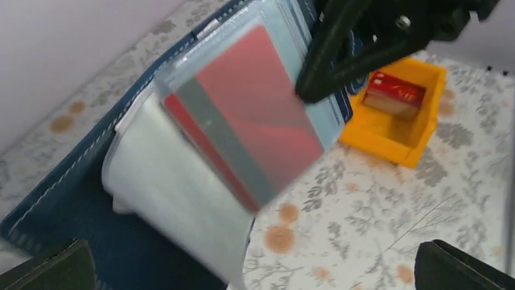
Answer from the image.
The distance separating the card holder at (151, 278) from the fingertips is 3 inches.
